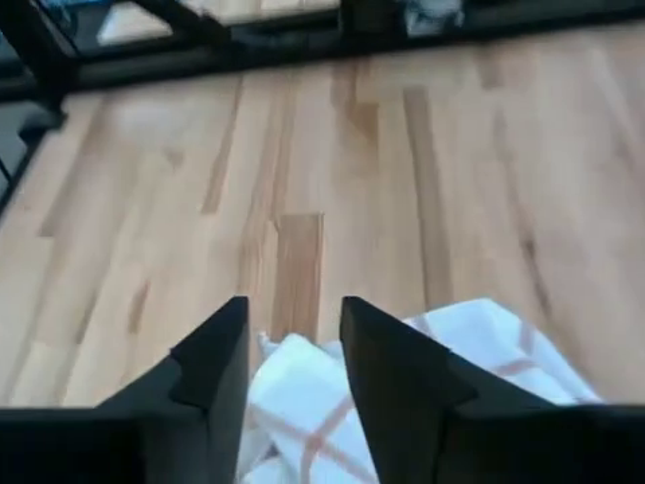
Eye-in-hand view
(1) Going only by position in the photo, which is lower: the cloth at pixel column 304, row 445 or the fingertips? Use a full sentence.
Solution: The cloth at pixel column 304, row 445 is lower in the photo.
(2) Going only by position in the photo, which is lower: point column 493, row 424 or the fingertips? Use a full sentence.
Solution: In the photo, point column 493, row 424 appears lower than the fingertips.
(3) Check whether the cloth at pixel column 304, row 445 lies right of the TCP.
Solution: yep
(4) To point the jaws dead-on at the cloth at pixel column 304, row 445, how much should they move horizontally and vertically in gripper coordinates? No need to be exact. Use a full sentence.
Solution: Move the gripper 2 cm to the right and 14 cm down.
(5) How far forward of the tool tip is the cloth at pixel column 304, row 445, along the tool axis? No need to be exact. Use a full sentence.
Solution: The axial distance from the jaws to the cloth at pixel column 304, row 445 is 10 cm.
